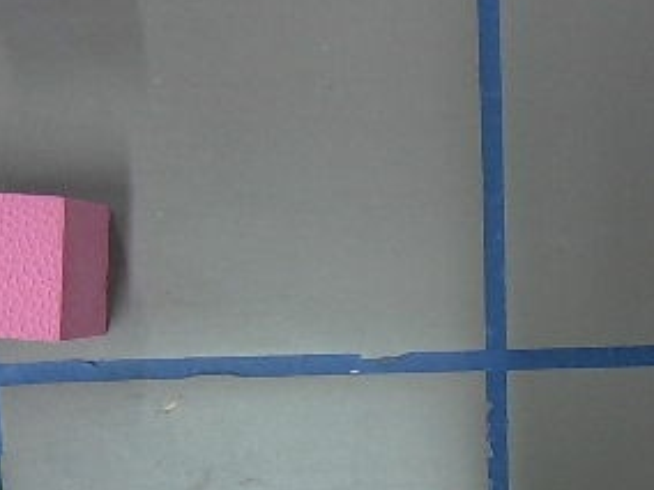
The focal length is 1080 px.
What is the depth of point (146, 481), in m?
0.513
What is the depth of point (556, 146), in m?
0.495
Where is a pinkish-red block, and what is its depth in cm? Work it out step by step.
Pixel: (8, 265)
Opposite edges: (9, 336), (13, 194)
Size in pixels = sqrt((13 - 9)^2 + (336 - 194)^2) = 142 px
True size ≈ 5.8 cm
Depth = focal length * true size / size in pixels = 1080 * 5.8 / 142 = 44.1 cm
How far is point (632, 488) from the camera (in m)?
0.518
